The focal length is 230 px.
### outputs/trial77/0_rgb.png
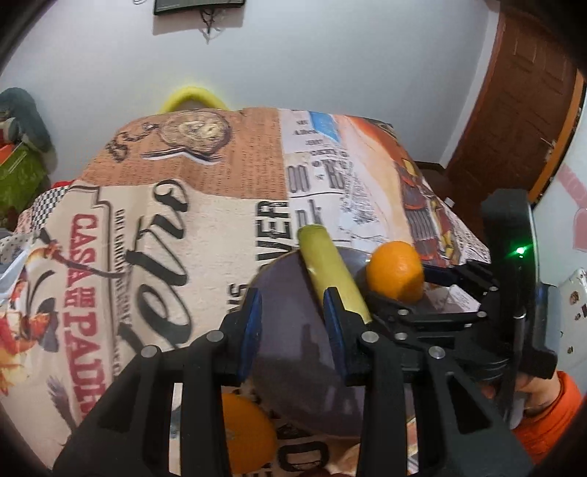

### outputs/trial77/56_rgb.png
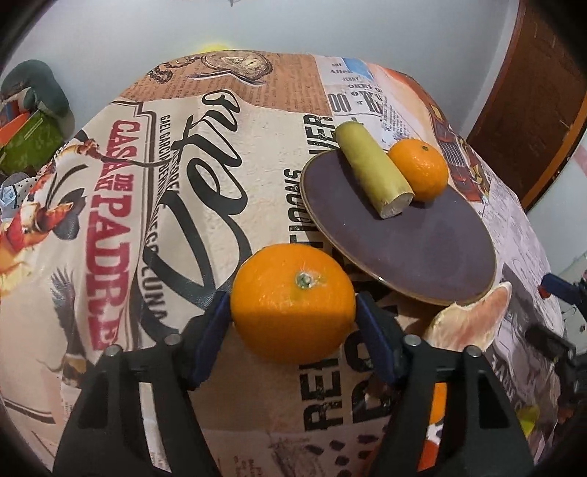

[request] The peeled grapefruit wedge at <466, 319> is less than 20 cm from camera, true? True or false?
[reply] true
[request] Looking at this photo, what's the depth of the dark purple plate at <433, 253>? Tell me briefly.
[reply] Its depth is about 16.0 cm.
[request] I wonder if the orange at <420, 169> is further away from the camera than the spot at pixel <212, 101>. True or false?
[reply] false
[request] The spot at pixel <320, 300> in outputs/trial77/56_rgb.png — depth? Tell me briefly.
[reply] It's about 9.2 cm away.
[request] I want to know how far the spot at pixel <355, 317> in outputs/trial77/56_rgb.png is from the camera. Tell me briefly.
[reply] Depth: 10.4 cm.
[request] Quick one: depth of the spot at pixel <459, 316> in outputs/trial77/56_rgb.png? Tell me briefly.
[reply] Roughly 9.9 cm.
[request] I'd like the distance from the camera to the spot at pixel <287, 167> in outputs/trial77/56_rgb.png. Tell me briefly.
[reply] Looks like 20.9 cm.
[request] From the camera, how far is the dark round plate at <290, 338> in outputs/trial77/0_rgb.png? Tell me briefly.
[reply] I'd say 17.0 cm.
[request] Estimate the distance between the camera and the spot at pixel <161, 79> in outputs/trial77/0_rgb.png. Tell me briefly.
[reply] 71.1 cm.
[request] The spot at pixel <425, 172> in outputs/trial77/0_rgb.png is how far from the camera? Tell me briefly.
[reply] Looks like 173.3 cm.
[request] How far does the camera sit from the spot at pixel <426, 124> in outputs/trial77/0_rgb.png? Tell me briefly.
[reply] The depth is 139.5 cm.
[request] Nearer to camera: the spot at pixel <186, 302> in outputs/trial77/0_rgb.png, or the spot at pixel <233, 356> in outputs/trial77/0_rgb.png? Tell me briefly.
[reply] the spot at pixel <233, 356> in outputs/trial77/0_rgb.png
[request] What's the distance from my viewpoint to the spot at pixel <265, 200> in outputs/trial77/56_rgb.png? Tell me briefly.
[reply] About 17.6 cm.
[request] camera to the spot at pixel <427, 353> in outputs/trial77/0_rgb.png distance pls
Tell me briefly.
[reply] Depth: 6.3 cm.
